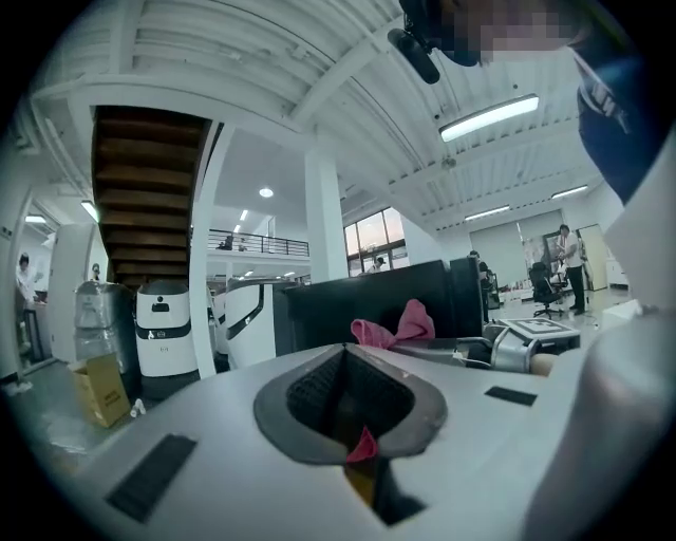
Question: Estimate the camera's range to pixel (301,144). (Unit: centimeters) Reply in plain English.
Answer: Pixel (301,144) sits 135.8 centimeters from the camera.

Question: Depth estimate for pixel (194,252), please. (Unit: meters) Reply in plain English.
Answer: The distance between the lens and pixel (194,252) is 0.763 meters.

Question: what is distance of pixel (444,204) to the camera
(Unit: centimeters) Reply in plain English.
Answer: From the lens, pixel (444,204) is about 334.2 centimeters away.

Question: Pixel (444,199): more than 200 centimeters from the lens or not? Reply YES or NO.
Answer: YES

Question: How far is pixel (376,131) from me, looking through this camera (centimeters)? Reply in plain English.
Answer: The distance from the camera to pixel (376,131) is 152.0 centimeters.

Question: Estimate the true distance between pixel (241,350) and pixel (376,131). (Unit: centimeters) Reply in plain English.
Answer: A straight line from pixel (241,350) to pixel (376,131) would be 259.1 centimeters long.

